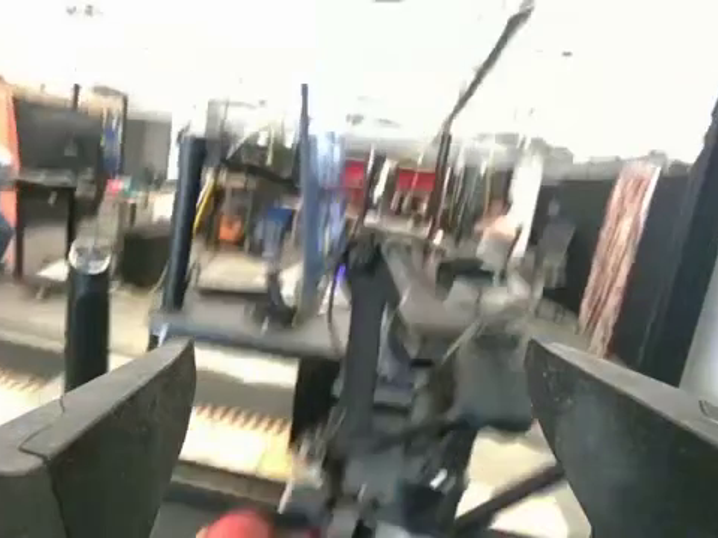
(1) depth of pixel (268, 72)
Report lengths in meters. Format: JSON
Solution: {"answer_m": 4.451}
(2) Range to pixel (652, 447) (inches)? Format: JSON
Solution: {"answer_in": 2.9}
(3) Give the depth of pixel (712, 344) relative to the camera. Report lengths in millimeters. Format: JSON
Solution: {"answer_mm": 4120}
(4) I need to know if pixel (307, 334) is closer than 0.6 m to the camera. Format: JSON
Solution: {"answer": false}
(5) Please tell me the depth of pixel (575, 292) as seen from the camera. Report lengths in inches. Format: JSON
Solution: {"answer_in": 231.3}
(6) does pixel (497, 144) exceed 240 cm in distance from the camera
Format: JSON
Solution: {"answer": true}
